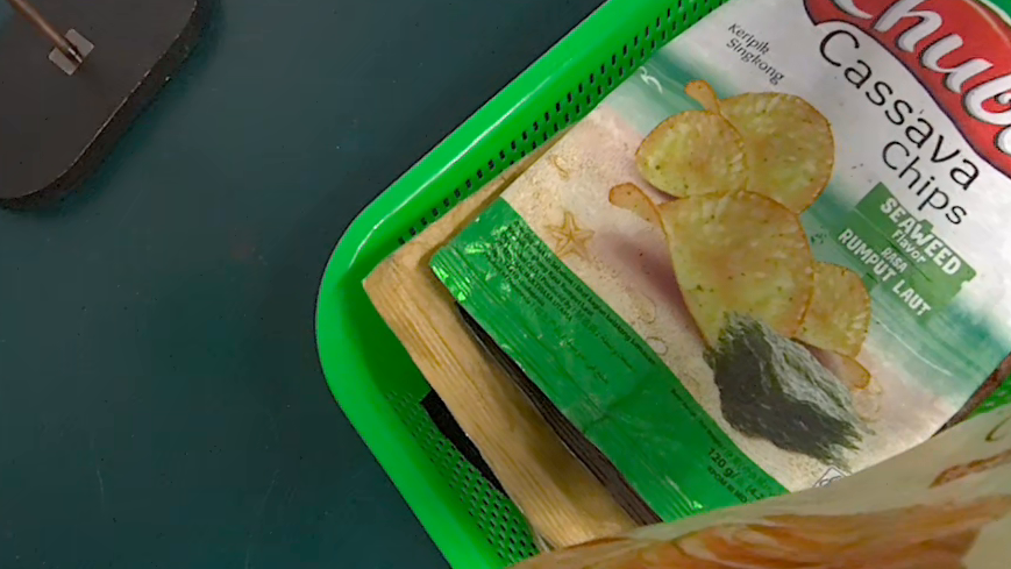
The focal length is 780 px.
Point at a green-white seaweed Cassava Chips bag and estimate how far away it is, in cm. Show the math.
Location: (778, 253)
Edges: (664, 46), (983, 381)
Span in pixels = sqrt((983 - 664)^2 + (381 - 46)^2) = 463 px
True span: about 18.3 cm
Depth = focal length * true span / span in pixels = 780 * 18.3 / 463 = 30.8 cm
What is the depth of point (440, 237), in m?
0.34
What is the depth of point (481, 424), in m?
0.32
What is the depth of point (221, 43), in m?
0.52
